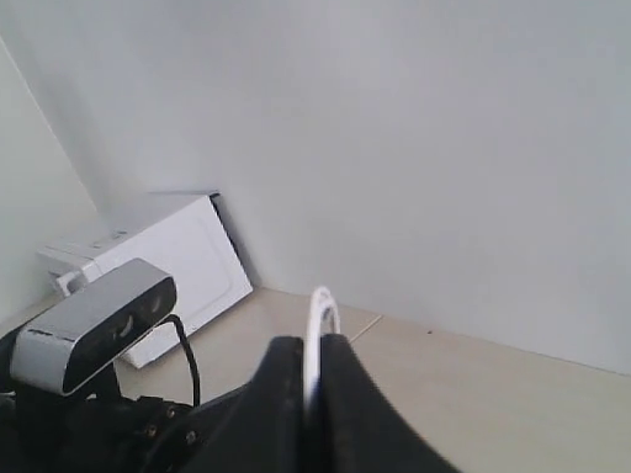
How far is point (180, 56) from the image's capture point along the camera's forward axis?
119.0 cm

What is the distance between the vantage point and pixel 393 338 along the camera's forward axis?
1.02 metres

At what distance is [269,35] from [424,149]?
1.069 feet

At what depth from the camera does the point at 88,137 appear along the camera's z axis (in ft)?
6.12

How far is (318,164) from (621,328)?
19.84 inches

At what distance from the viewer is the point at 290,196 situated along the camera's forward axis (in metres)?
1.13

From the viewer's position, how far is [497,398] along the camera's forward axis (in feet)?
2.63

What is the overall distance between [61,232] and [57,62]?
69.7 cm

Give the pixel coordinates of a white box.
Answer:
(171, 260)

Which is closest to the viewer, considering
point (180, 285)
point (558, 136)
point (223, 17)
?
point (558, 136)

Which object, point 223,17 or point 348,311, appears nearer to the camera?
point 223,17

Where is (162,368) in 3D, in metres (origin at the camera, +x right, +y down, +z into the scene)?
(-0.314, 0.270, 1.251)

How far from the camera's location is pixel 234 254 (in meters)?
1.40

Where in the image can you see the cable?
(319, 311)

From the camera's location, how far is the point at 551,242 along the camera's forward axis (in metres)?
0.73

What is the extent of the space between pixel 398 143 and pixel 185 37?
534mm

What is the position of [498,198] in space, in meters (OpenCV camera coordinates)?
(0.225, -0.047, 0.756)

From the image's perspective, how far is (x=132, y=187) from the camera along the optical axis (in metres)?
1.79

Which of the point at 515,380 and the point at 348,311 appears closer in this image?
the point at 515,380
